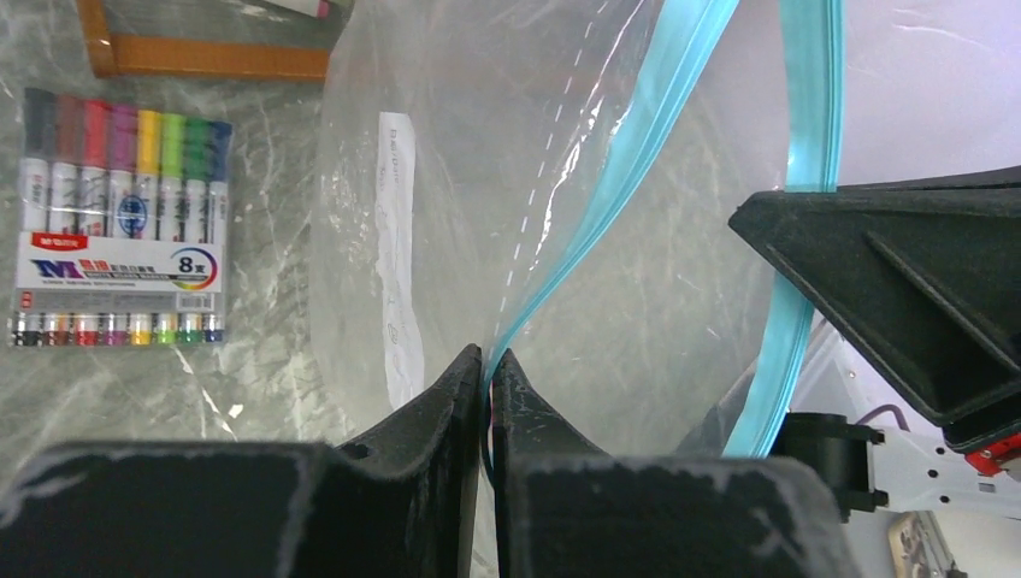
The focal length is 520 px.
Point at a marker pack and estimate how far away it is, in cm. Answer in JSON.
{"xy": [122, 183], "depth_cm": 29.3}
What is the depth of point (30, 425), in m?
0.268
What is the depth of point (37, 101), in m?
0.279
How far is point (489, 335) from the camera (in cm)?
41.9
